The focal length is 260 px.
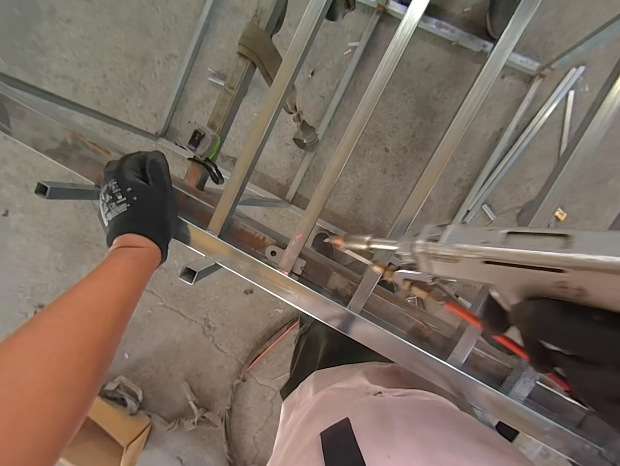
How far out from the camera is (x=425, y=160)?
1.189 meters

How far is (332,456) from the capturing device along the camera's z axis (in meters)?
0.228

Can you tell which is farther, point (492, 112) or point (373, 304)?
point (492, 112)

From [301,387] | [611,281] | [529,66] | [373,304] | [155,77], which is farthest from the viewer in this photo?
[155,77]

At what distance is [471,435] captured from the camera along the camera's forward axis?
24.3cm

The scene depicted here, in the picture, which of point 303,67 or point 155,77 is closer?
point 303,67

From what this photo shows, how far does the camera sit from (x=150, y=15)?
130.3 cm

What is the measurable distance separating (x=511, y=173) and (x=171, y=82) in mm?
1686

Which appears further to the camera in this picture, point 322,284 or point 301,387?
point 301,387

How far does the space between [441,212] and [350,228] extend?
1.409ft

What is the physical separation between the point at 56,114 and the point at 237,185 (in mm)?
392

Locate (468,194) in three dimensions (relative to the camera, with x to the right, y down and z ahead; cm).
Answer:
(72.0, -17.7, 118.3)

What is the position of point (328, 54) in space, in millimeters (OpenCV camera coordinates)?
(85, -827, 1208)

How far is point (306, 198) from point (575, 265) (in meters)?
1.164

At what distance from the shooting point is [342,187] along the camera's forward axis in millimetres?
1255

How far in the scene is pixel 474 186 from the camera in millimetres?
1177

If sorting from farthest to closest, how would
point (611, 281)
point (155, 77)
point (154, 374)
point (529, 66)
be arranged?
1. point (154, 374)
2. point (155, 77)
3. point (529, 66)
4. point (611, 281)

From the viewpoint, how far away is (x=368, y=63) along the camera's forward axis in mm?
1202

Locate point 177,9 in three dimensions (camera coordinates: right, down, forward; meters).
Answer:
(-0.654, -1.099, 1.284)

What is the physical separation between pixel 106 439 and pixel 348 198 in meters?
1.726

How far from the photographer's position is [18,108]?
42.2 cm

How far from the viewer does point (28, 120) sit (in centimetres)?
41.8

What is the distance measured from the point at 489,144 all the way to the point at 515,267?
1257mm
